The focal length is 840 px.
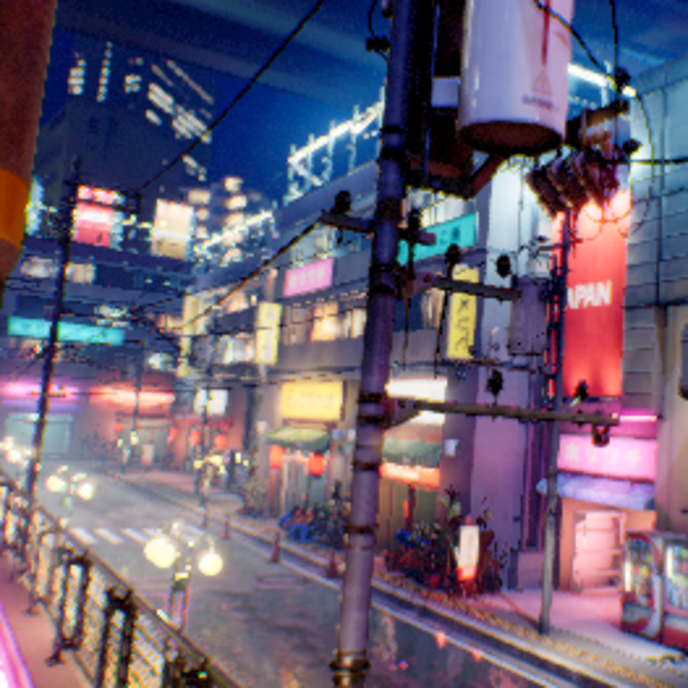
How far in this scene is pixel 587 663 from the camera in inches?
579

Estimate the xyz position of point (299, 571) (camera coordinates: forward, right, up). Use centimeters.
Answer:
(2394, -99, -623)

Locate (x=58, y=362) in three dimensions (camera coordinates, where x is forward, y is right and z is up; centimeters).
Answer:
(6616, -2009, -116)

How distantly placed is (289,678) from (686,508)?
8.56 meters

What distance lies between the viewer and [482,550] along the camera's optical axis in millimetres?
20592

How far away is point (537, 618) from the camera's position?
712 inches

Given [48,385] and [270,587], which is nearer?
[48,385]

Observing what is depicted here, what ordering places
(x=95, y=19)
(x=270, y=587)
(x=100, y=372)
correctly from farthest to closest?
(x=100, y=372) > (x=95, y=19) > (x=270, y=587)

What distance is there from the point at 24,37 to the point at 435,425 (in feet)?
65.6

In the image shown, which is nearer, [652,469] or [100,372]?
[652,469]

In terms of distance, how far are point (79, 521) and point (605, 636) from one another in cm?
2117

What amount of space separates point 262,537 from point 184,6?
2856 cm

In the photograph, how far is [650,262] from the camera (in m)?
18.0

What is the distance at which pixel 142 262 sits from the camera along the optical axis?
68.9 meters

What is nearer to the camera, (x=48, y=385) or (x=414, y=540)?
(x=48, y=385)

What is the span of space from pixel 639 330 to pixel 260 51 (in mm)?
38013

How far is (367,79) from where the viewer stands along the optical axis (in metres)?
53.0

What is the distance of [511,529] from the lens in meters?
21.8

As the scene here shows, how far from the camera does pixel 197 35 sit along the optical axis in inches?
1918

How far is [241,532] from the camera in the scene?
30860 millimetres

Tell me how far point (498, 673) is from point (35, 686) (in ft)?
26.3

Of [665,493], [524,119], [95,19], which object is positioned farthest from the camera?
[95,19]

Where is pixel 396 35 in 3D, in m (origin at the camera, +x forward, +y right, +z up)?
(6.21, 0.43, 2.33)
